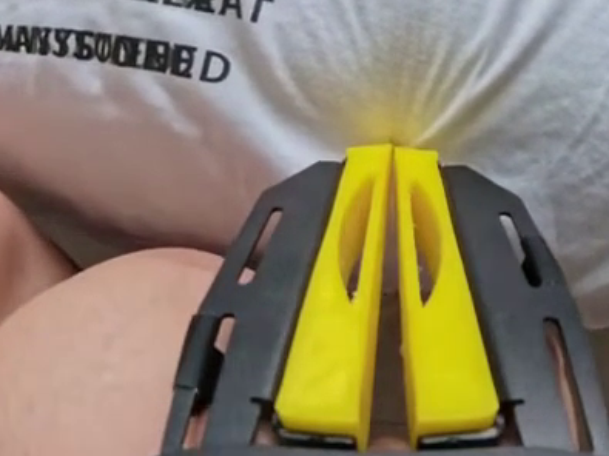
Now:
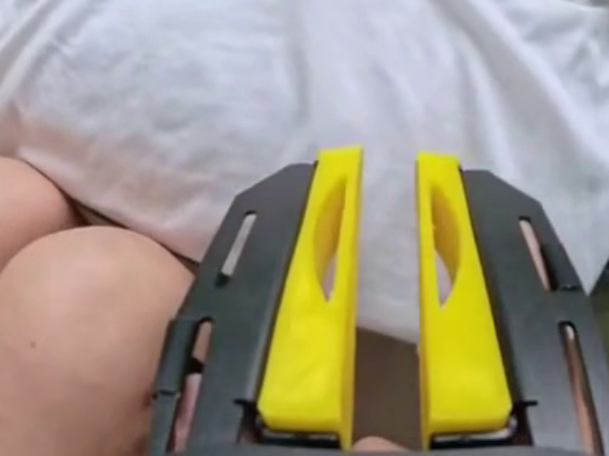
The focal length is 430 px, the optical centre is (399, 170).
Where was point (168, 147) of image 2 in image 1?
[233, 50]
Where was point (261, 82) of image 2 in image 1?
out of view
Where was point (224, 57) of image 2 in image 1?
out of view
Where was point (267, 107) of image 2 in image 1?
out of view
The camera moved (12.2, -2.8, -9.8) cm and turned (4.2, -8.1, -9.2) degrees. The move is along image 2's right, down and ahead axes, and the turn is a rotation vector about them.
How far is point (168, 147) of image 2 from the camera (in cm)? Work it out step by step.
Match in image 1: (233, 50)
Lens distortion: too large to triangulate
Depth ~ 26.9 cm
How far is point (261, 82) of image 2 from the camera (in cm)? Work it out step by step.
Match in image 1: out of view, so can't triangulate
Depth ~ 26.7 cm
